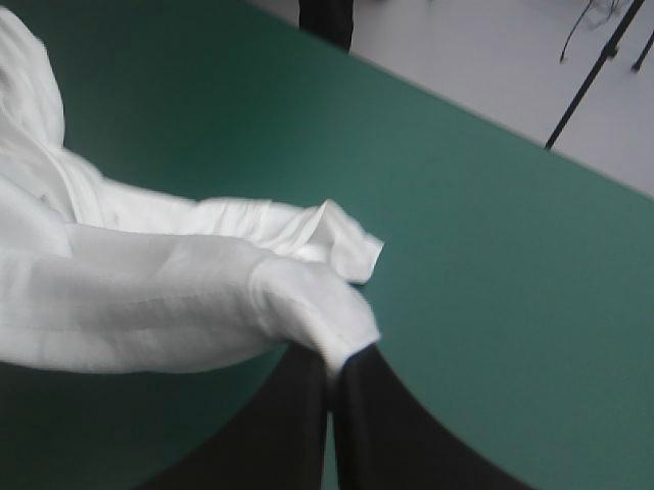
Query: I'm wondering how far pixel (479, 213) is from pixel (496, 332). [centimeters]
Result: around 13.6 centimeters
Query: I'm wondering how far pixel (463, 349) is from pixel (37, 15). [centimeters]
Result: around 59.0 centimeters
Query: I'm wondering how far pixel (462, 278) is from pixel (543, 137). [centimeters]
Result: around 133.9 centimeters
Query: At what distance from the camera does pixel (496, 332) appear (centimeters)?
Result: around 50.1 centimeters
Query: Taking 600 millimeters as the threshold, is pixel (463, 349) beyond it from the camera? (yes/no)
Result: no
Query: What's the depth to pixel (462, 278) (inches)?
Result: around 20.6 inches
